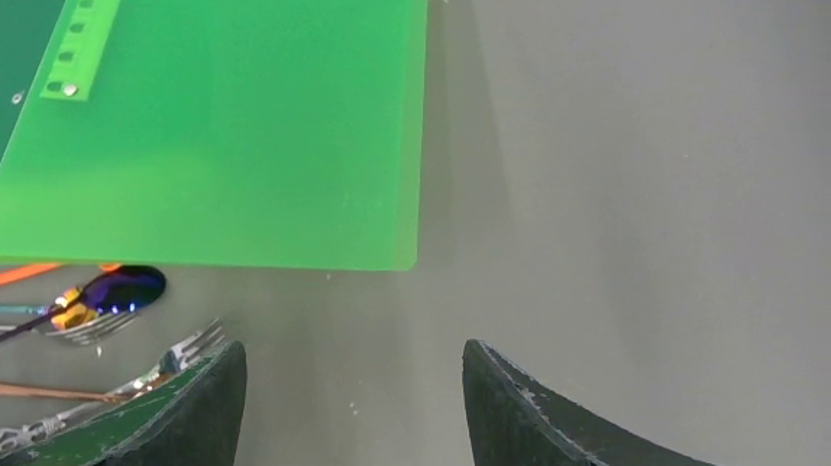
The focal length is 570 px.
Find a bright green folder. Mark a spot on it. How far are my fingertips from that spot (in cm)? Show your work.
Where the fingertips would meet: pixel (353, 352), depth: about 14.9 cm
Bright green folder: pixel (220, 115), depth: about 32.5 cm
Ahead = object depth - fingertip depth = 32.5 - 14.9 = 17.6 cm
Right of the fingertips: about -8.0 cm
Down from the fingertips: about -11.2 cm
Distance = sqrt(ahead^2 + right^2 + down^2) = sqrt(17.6^2 + (-8.0)^2 + (-11.2)^2) = 22.3 cm
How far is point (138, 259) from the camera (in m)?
0.287
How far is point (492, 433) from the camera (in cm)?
11.5
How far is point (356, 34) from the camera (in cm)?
34.0
